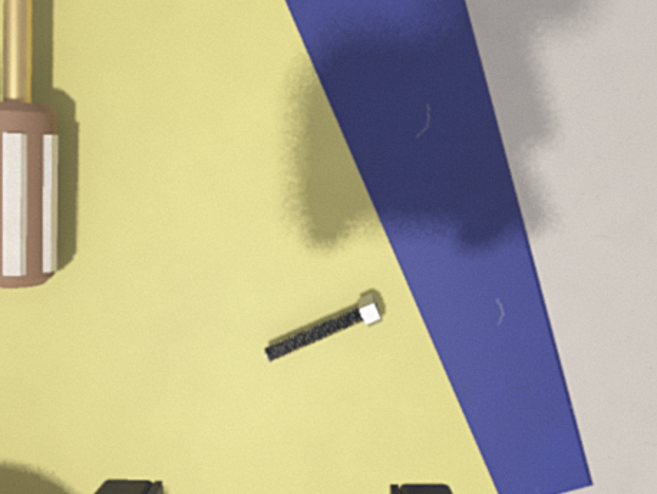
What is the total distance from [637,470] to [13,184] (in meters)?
0.932

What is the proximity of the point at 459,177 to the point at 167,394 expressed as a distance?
13.1 centimetres

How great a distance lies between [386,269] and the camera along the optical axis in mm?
245

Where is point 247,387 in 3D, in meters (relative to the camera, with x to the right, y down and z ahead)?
(-0.029, 0.050, 0.253)

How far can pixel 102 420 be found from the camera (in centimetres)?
25.7

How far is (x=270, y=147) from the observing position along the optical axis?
0.788ft

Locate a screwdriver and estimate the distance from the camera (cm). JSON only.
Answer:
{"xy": [15, 150], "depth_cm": 21.8}

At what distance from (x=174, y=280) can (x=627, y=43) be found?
0.788 m

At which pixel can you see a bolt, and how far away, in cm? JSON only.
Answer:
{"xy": [327, 329], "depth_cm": 24.2}

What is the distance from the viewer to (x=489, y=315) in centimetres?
24.7

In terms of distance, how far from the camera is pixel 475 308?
0.247m

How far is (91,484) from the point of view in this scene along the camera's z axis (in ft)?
0.854

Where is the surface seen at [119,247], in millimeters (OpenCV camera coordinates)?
(-74, 0, 247)

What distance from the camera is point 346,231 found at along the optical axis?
0.800ft

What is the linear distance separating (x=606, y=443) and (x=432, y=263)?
800 mm

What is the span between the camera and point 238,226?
245 mm
